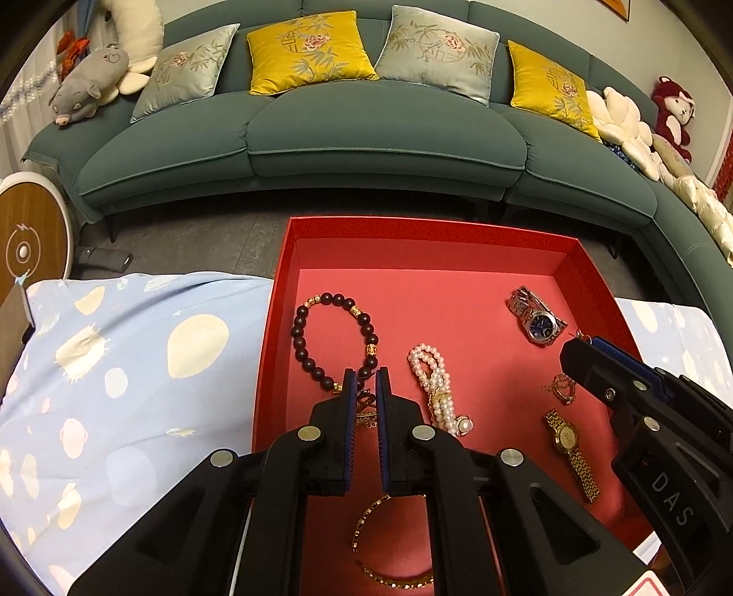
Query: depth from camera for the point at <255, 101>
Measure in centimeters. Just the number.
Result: 60.8
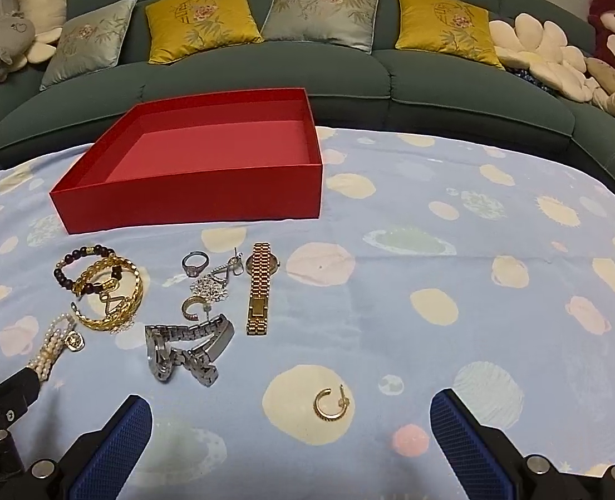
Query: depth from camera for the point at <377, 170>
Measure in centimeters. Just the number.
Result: 35.0
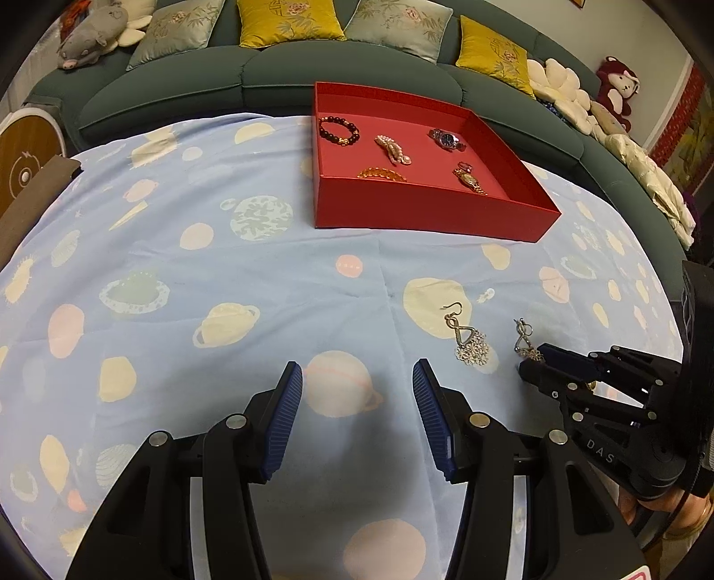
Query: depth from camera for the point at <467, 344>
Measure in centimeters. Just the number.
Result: 18.0
